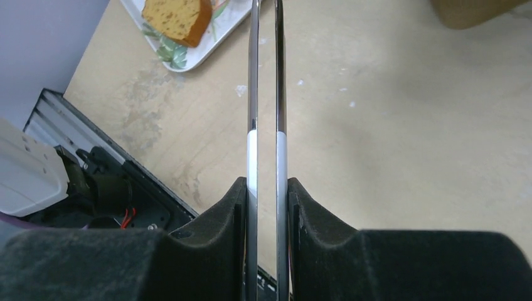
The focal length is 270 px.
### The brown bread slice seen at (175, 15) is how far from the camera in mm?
391 millimetres

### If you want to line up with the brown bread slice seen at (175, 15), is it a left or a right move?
left

